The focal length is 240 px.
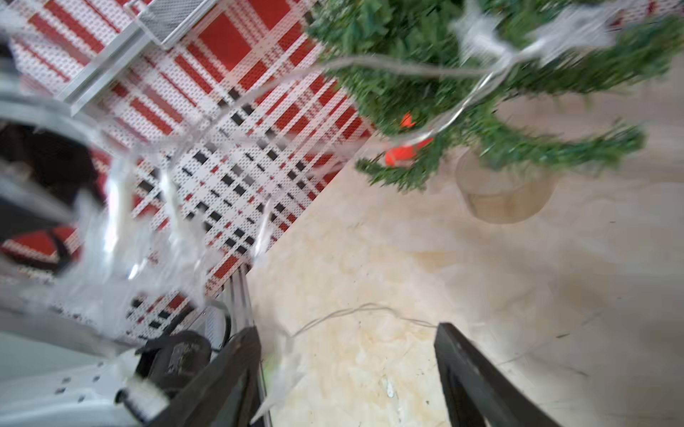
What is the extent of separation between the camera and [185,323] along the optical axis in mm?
611

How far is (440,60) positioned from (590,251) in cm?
21.7

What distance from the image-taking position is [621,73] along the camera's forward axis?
0.458 ft

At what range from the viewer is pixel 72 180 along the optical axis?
5.50 inches

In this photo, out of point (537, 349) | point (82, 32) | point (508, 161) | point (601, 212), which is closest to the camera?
point (508, 161)

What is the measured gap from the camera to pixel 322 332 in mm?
350

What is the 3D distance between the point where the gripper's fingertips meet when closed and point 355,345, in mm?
241

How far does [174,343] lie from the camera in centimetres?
30.0

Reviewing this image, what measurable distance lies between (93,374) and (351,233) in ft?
1.204

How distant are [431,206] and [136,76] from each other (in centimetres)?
55.8

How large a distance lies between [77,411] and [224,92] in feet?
1.621

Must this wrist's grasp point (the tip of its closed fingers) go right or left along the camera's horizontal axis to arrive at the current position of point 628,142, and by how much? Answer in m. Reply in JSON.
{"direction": "right", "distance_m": 0.158}

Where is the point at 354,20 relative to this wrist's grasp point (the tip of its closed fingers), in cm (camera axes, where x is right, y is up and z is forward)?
(0.6, 17.6, 7.4)

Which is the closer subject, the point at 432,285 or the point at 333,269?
the point at 432,285

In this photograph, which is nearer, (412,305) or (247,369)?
(247,369)

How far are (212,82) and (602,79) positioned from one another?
0.568 m

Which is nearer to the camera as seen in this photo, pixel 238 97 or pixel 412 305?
pixel 412 305

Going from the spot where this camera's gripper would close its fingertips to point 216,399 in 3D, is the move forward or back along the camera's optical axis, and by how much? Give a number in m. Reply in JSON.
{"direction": "back", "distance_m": 0.027}

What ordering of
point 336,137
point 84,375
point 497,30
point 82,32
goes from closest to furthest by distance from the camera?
1. point 497,30
2. point 84,375
3. point 82,32
4. point 336,137

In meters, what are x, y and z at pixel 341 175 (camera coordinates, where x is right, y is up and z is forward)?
(-0.007, 0.079, 0.592)

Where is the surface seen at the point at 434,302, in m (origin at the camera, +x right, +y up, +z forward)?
(0.106, -0.102, 0.282)

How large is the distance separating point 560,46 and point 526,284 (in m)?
0.194

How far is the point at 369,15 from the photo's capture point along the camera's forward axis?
6.54 inches

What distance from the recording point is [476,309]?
0.252 metres

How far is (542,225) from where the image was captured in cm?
26.3

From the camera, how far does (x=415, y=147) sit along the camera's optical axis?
23.4 centimetres

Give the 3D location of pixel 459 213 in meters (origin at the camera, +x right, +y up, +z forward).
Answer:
(0.160, -0.004, 0.332)
